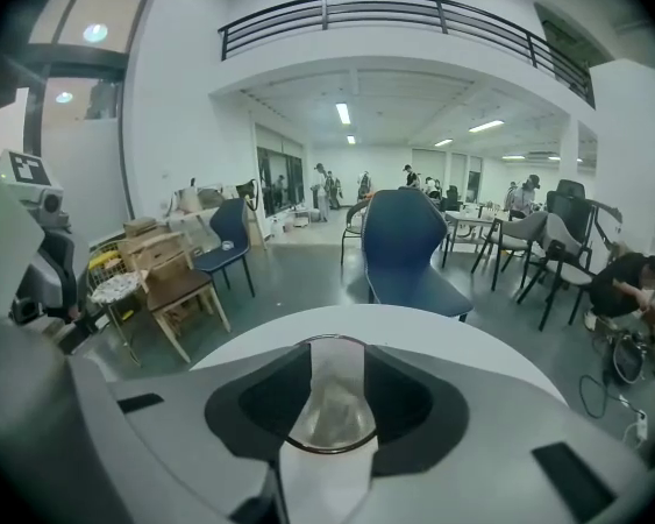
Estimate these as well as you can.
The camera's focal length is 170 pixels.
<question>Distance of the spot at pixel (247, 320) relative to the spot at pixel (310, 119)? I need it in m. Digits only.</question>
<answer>5.21</answer>
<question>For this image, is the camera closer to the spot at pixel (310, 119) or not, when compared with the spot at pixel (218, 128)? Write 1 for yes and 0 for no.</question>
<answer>0</answer>
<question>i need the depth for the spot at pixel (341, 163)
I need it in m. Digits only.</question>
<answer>5.48</answer>
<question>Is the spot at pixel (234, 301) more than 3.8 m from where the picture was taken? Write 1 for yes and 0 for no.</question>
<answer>0</answer>
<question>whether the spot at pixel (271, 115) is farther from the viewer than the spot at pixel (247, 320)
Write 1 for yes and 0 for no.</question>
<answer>1</answer>
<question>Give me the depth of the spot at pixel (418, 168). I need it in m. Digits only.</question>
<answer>5.12</answer>
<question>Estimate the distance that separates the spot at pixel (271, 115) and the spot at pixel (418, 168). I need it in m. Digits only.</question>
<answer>4.77</answer>
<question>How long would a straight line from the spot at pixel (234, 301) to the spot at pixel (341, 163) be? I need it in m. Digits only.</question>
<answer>5.54</answer>
